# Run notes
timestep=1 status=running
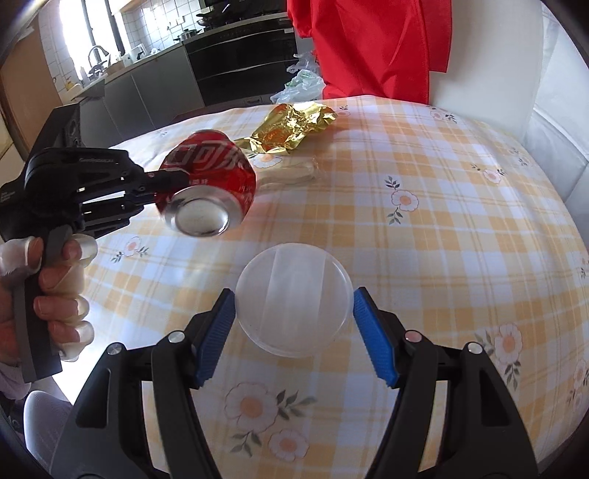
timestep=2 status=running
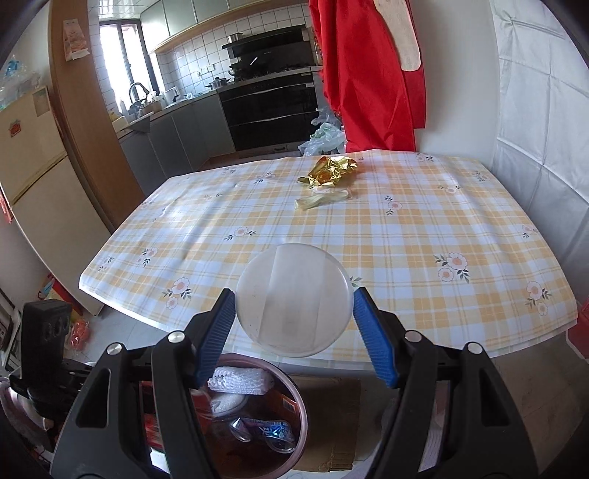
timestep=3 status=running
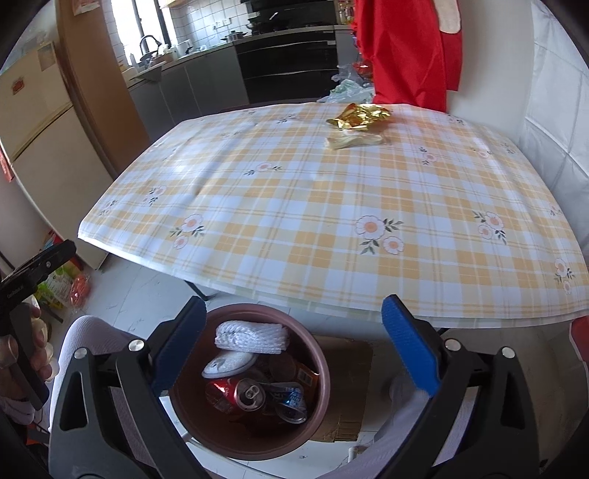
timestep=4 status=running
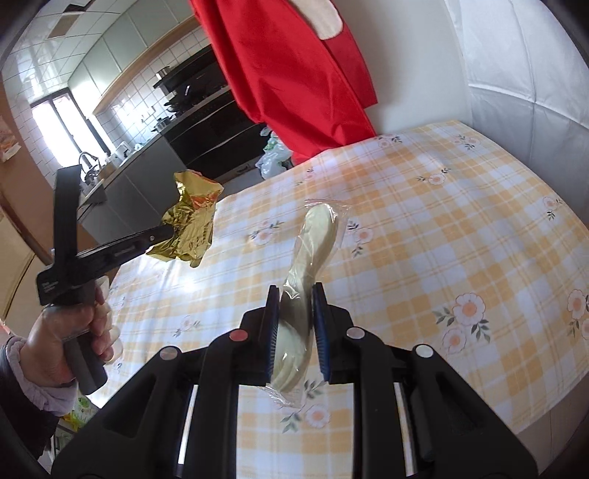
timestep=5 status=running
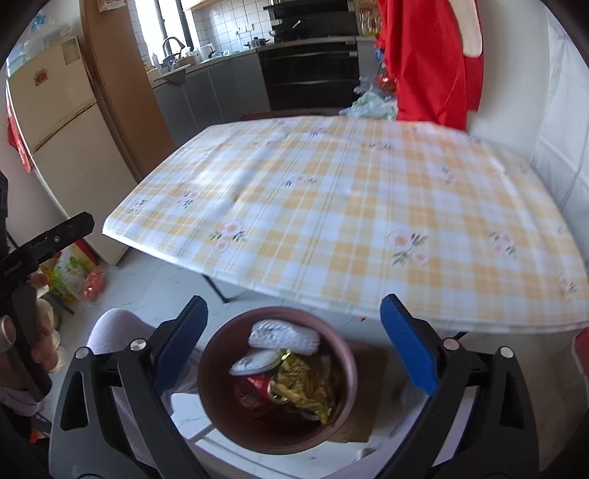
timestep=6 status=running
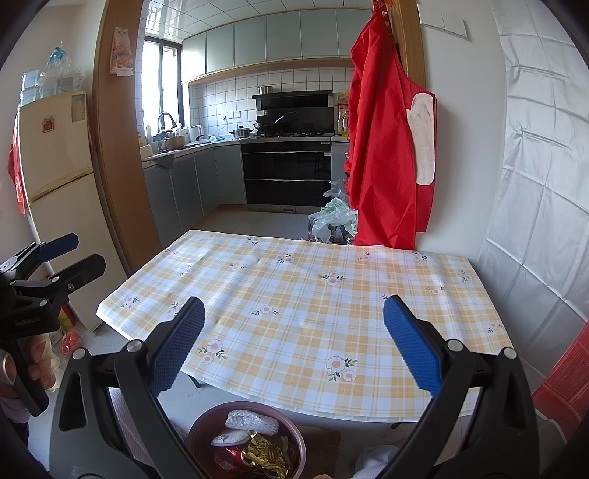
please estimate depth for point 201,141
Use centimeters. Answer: approximately 223.9cm
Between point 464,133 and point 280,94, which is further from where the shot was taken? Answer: point 280,94
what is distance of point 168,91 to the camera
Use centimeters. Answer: approximately 204.3cm
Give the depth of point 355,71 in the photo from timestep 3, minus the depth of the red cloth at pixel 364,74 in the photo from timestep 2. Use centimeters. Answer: 68.4cm
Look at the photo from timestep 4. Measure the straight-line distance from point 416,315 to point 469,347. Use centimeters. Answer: approximately 7.1cm
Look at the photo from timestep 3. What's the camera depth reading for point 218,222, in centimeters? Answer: approximately 32.4cm
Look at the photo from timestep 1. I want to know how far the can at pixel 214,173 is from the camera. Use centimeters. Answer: approximately 16.0cm
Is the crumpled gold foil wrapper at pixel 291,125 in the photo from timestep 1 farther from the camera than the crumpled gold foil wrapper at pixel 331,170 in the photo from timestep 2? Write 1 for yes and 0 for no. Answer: 0
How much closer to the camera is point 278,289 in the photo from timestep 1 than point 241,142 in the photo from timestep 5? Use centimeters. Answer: 49.3cm
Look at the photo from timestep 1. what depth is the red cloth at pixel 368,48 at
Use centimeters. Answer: approximately 28.0cm
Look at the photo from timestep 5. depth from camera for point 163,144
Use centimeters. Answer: approximately 117.5cm
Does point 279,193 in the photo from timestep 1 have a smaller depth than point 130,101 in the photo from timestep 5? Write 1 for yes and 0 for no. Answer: 1
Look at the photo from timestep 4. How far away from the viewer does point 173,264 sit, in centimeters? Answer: approximately 48.3cm
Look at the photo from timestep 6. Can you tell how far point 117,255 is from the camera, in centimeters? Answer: approximately 110.8cm
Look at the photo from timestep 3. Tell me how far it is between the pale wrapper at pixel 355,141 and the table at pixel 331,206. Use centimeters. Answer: approximately 17.8cm
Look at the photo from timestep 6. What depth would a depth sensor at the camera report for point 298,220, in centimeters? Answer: approximately 217.2cm
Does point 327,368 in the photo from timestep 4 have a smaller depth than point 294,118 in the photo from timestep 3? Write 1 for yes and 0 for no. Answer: 1
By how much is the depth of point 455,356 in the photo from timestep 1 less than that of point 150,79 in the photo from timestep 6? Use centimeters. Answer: 162.1cm
